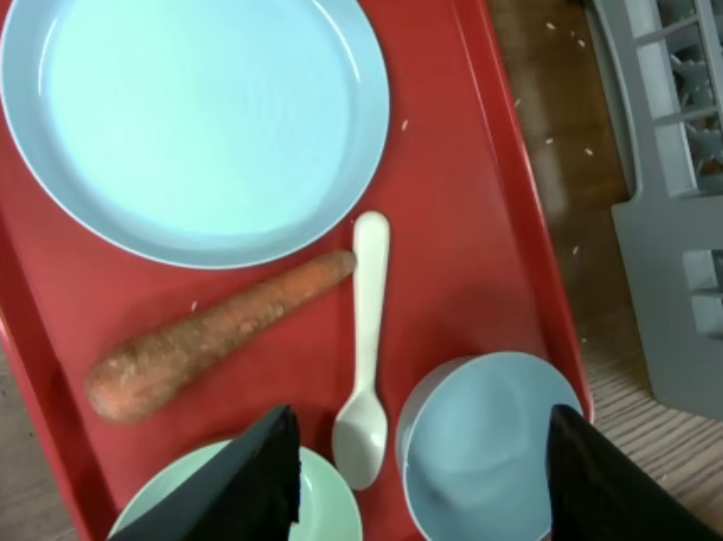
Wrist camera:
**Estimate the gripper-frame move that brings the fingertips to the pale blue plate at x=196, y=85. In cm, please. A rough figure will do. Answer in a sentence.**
The pale blue plate at x=196, y=85 is 12cm to the left, 2cm up and 23cm forward.

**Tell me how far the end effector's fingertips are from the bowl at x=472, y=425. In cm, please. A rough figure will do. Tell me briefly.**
26cm in a straight line.

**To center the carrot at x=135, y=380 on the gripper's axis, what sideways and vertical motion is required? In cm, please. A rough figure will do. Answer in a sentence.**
The alignment correction needed for the carrot at x=135, y=380 in gripper coordinates is 13cm to the left and 10cm down.

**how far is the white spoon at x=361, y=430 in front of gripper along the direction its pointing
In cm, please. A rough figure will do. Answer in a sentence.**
That'd be 17cm.

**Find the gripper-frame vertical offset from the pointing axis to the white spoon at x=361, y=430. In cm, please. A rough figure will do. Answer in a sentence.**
The TCP, moving up or down in the gripper frame to center on the white spoon at x=361, y=430, needs to go 17cm down.

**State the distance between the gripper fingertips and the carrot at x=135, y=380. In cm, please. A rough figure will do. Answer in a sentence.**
I'd put it at 21cm.

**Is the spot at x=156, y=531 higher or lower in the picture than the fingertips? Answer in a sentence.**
The spot at x=156, y=531 is lower in the picture.

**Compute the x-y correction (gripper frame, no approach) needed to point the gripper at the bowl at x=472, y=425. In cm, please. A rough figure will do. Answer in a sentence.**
To center the bowl at x=472, y=425 on the tool axis, the gripper moves 3cm to the right and 18cm down.

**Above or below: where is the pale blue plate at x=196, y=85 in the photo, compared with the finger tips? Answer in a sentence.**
In the photo, the pale blue plate at x=196, y=85 is above the finger tips.

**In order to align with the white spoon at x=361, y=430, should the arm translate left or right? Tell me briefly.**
Hmm, left.

